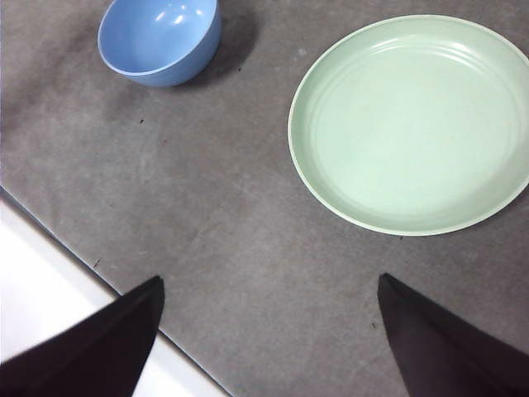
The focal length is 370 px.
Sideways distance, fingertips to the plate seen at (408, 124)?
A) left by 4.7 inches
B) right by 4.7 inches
B) right by 4.7 inches
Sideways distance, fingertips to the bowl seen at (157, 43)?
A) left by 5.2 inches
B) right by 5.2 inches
A) left by 5.2 inches
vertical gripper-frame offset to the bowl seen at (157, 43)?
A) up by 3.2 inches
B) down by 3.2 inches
A) up by 3.2 inches
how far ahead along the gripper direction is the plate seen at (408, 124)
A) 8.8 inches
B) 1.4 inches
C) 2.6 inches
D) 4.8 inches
A) 8.8 inches
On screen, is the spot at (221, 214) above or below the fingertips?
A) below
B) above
B) above
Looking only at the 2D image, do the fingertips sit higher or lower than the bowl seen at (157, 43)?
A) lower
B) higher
A) lower
